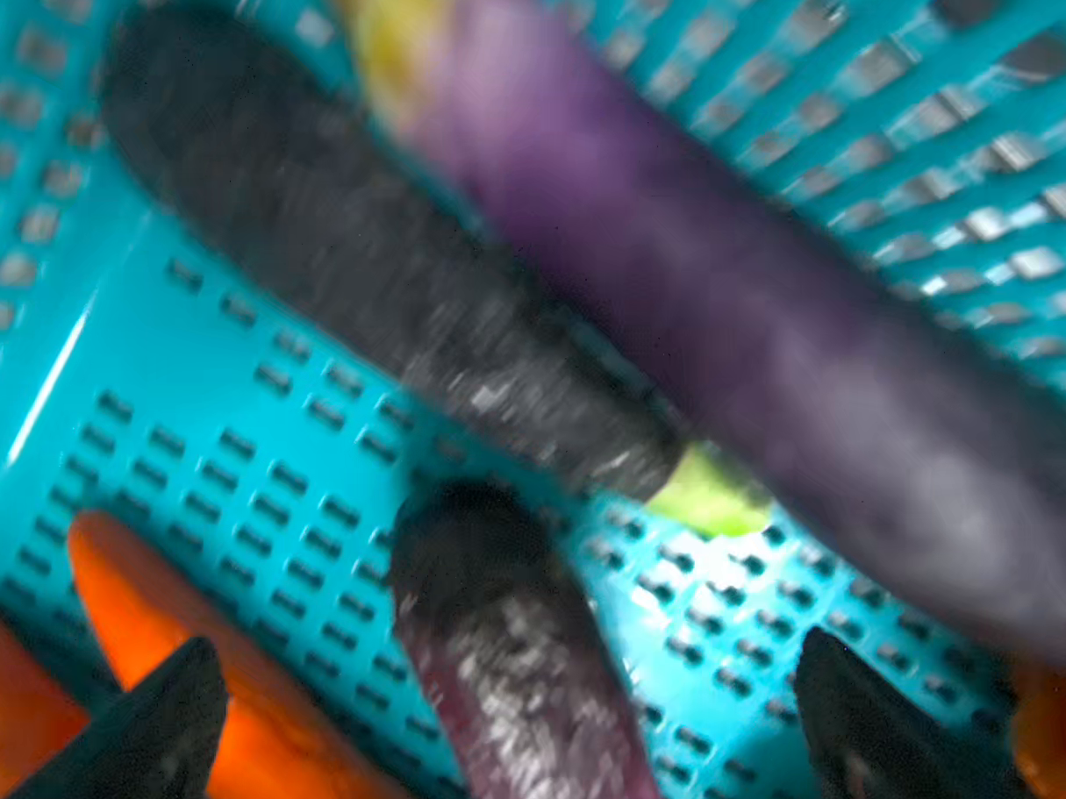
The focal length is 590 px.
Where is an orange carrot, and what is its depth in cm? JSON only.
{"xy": [304, 796], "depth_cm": 12.9}
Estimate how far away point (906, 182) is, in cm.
9.6
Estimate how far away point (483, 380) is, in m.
0.111
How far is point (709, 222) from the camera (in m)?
0.102
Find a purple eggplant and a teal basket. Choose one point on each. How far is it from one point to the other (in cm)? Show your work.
Purple eggplant: pixel (497, 628), depth: about 11.1 cm
Teal basket: pixel (1023, 44), depth: about 6.9 cm
Offset across the image: about 10.5 cm
Depth offset = 11.1 - 6.9 = 4.2 cm
Distance = sqrt(offset across the image^2 + depth offset^2) = sqrt(10.5^2 + 4.2^2) = 11.3 cm
